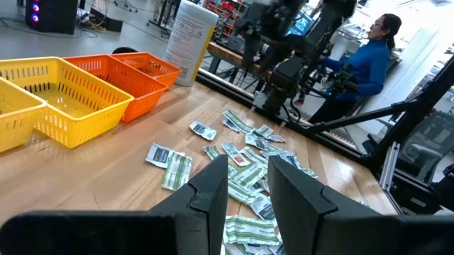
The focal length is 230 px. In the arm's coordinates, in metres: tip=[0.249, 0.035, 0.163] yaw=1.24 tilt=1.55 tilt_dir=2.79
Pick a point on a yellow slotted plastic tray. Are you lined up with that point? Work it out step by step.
Yellow slotted plastic tray: at (87, 103)
Going straight down, the gripper lands: below the image
Gap right in the image ~ -0.207 m
Gap up in the image ~ 0.275 m
Image right, in the arm's axes = (cos(yaw), sin(yaw)) = (cos(1.24), sin(1.24)) = (0.325, 0.946)
Image up, in the arm's axes = (-sin(yaw), cos(yaw)) = (-0.946, 0.325)
Move = gap right * image right + gap up * image up = -0.207 * (0.325, 0.946) + 0.275 * (-0.946, 0.325) = (-0.327, -0.106) m
New position = tip + move = (0.249, 0.035) + (-0.327, -0.106) = (-0.078, -0.071) m
Distance to move = sqrt((-0.327)**2 + (-0.106)**2) = 0.344 m
Lined up (within 0.02 m)? 0.344 >= 0.02, so no
